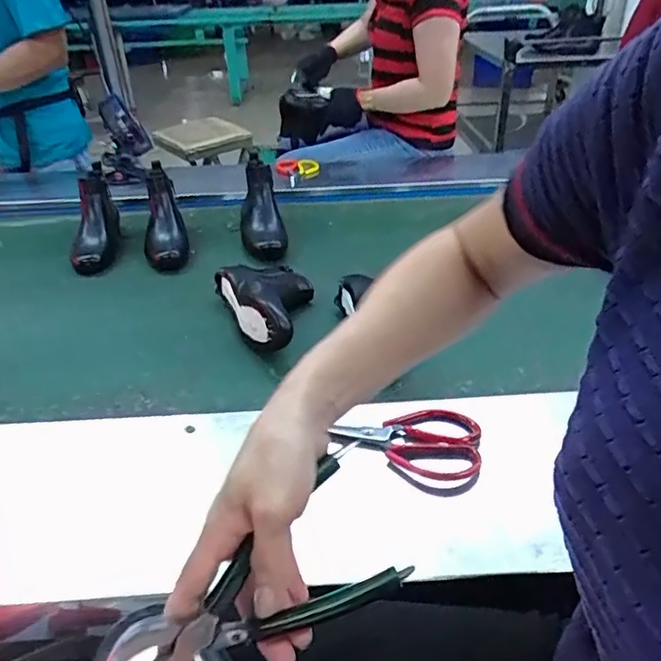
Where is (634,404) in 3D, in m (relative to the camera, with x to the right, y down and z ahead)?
(0.123, 0.030, 0.222)

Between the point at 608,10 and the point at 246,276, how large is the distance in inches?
72.32

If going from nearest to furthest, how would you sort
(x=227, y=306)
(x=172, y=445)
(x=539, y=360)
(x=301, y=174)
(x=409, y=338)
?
(x=409, y=338) < (x=172, y=445) < (x=539, y=360) < (x=227, y=306) < (x=301, y=174)

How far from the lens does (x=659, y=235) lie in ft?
0.73

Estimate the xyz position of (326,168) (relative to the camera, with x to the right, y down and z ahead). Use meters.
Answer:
(-0.011, -0.426, 1.444)

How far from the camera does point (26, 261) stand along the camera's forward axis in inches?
45.26

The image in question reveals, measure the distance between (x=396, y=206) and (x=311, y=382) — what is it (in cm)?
101.4

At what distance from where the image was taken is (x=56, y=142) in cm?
157.5

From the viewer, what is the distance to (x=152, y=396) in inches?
29.35

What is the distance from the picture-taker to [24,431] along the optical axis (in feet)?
2.15

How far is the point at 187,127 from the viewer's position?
7.064ft

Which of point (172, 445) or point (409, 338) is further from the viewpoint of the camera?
point (172, 445)

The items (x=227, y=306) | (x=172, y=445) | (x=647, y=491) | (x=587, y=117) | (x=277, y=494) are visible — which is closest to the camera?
(x=647, y=491)

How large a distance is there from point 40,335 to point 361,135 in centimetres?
100.7

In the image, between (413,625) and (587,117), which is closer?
(587,117)

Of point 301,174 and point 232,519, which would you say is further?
point 301,174

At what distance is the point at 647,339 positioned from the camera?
22.7 cm

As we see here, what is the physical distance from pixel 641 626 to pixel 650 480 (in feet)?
0.17

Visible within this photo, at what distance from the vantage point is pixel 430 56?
130.4 cm

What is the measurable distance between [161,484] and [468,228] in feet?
1.47

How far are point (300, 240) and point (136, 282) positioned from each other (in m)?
0.34

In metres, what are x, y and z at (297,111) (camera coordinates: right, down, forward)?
(-0.094, -0.625, 1.569)

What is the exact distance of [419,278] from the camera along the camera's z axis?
415mm
